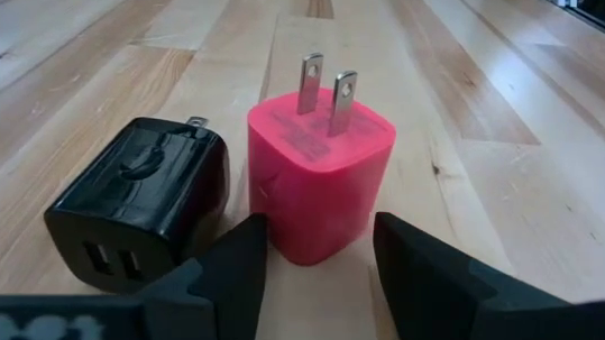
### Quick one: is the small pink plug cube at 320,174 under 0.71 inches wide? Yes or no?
No

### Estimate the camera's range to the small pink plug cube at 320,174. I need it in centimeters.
From the viewpoint of this photo, the small pink plug cube at 320,174 is 8.4 centimeters away.

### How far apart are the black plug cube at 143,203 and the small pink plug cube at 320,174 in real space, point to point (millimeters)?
The distance from the black plug cube at 143,203 to the small pink plug cube at 320,174 is 40 millimeters.

